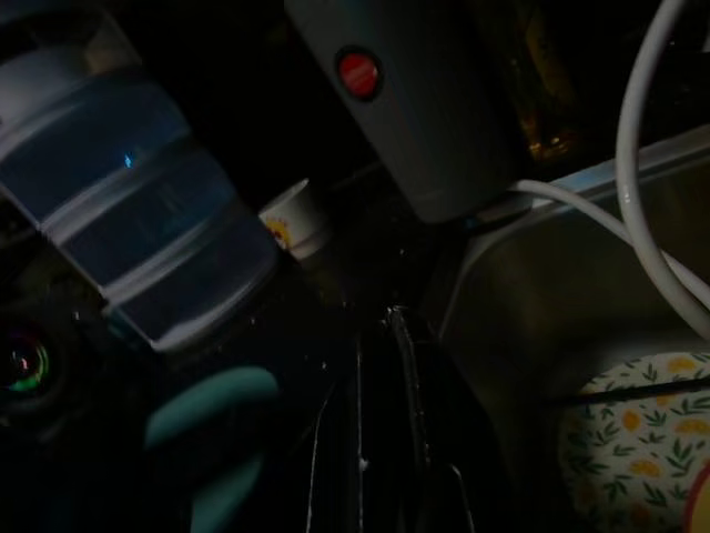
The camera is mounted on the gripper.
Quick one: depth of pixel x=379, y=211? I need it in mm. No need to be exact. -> 591
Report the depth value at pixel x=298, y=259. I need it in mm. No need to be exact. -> 610
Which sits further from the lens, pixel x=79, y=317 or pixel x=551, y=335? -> pixel x=79, y=317
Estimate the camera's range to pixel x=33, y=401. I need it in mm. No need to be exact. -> 557
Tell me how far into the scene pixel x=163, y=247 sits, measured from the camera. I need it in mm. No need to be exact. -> 546
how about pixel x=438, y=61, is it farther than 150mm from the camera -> yes
